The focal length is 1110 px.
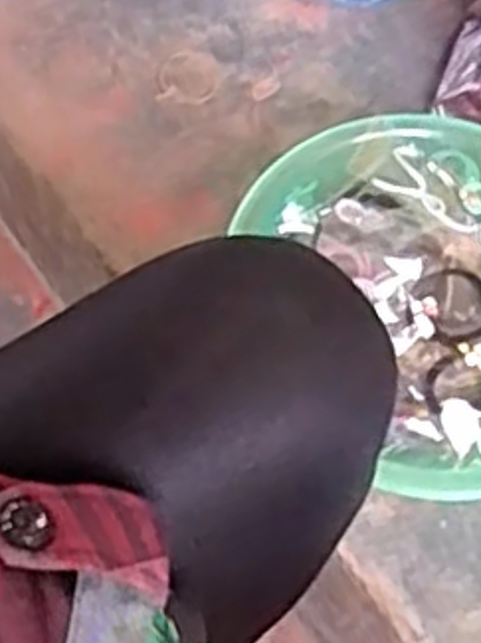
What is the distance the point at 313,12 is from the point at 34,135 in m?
0.23

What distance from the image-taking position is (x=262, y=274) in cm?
44.6

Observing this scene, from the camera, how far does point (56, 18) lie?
82.0 cm

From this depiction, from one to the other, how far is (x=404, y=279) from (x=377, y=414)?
0.22 m

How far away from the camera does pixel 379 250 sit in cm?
66.6

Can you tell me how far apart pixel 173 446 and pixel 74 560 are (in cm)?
6.4

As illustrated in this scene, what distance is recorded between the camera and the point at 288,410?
0.43 metres

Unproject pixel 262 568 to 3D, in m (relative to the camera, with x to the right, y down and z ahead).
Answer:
(0.009, 0.098, 0.467)

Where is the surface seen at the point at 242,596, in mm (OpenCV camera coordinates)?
(1, 111, 476)

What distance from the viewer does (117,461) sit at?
410 millimetres

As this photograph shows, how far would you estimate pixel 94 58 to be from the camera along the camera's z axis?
800 millimetres

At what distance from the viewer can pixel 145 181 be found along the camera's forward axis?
2.470 feet

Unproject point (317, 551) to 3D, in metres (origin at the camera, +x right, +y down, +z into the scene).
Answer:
(0.032, 0.095, 0.485)

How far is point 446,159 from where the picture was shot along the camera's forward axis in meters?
0.70

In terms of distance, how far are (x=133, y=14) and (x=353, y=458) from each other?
480 millimetres

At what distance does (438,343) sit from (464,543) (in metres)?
0.12

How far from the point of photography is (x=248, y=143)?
76.6 cm
